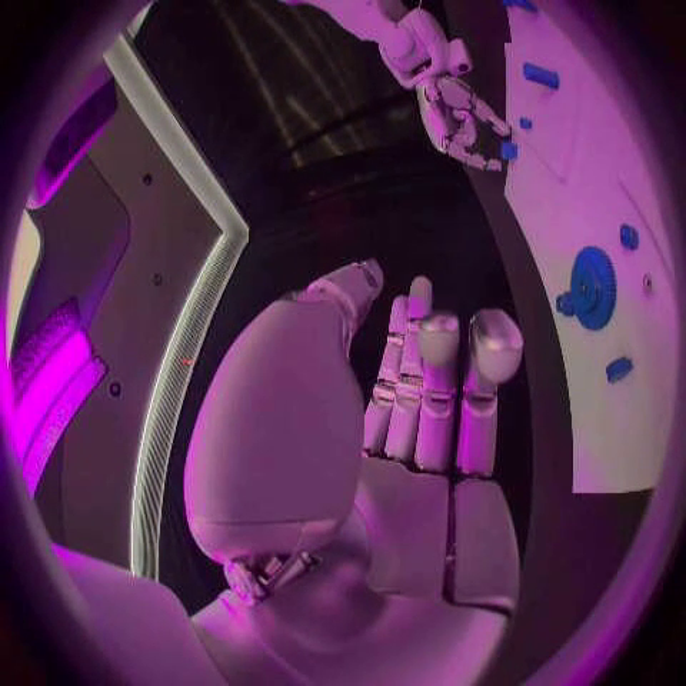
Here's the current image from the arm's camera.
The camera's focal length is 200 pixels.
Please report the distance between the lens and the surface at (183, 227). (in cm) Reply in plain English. In this image, the depth of the surface at (183, 227) is roughly 91.4 centimeters.
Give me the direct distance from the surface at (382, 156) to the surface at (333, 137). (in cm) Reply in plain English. The 3D distance between the surface at (382, 156) and the surface at (333, 137) comes to 36.5 centimeters.
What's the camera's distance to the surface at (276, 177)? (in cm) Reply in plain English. From where the picture was taken, the surface at (276, 177) is about 134.0 centimeters away.
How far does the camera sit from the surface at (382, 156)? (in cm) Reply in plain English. The surface at (382, 156) sits 108.2 centimeters from the camera.
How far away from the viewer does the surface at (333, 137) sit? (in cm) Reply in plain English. The surface at (333, 137) lies at roughly 107.9 centimeters from the camera.
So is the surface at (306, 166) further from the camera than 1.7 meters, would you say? No
